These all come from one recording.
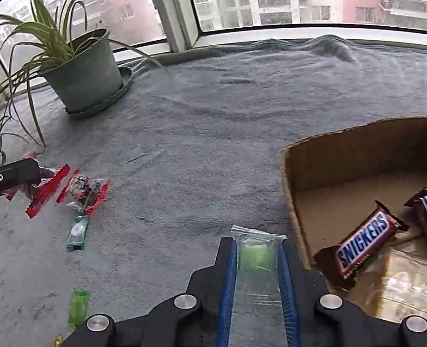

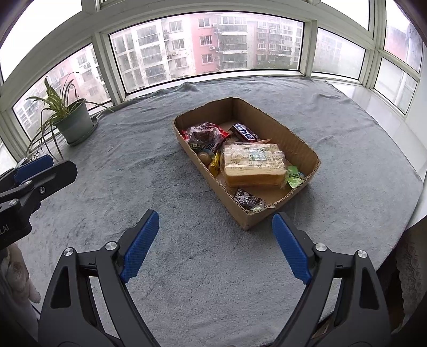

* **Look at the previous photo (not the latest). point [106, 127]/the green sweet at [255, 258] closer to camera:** The green sweet at [255, 258]
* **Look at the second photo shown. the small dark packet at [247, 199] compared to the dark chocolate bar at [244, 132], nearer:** The small dark packet
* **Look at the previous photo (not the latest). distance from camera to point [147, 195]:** 320 mm
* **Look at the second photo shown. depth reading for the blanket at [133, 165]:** 335 mm
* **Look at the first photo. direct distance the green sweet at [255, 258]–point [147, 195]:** 228 mm
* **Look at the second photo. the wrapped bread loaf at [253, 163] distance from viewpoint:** 256 mm
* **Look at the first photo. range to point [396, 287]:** 152 mm
